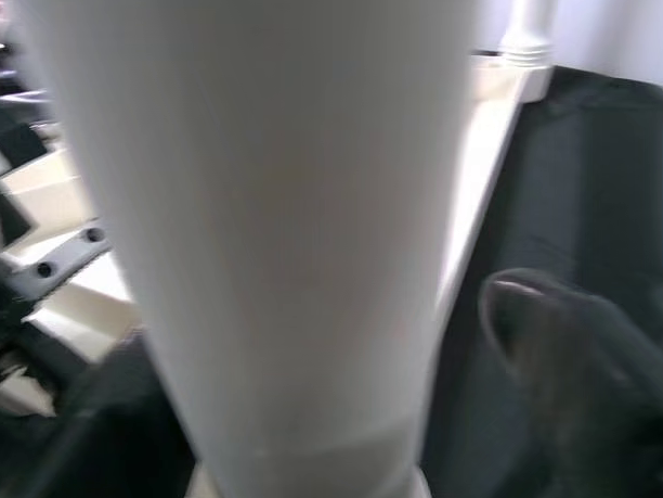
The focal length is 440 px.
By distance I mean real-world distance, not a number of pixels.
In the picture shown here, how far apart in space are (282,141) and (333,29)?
0.042 ft

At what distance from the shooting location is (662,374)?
62 millimetres

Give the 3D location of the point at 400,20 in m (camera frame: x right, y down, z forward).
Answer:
(0.007, -0.024, 0.045)

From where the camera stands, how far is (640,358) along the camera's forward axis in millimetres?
65

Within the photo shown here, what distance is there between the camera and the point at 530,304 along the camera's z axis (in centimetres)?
8.1

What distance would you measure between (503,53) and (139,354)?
50.6 cm

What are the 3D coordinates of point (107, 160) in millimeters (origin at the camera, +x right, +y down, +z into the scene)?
(-25, -10, 49)

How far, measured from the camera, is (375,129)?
0.164 ft

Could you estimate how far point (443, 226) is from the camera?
0.060 meters

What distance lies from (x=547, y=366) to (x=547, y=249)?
25.8 cm

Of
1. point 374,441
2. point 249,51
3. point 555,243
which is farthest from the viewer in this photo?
point 555,243

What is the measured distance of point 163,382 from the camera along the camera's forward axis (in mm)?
63

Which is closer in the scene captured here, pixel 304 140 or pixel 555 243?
pixel 304 140

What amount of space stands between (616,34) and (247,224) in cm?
56.7

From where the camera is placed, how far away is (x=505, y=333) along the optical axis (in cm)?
8.6

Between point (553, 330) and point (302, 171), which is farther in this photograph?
point (553, 330)

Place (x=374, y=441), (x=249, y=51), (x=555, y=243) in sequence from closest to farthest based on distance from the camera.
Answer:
(x=249, y=51) → (x=374, y=441) → (x=555, y=243)

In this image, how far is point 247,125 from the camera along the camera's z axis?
1.90 inches

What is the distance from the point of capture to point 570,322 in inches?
2.85

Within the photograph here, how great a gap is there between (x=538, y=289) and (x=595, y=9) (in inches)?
21.17

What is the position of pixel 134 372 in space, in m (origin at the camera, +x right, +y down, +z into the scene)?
(-0.028, 0.018, 0.063)
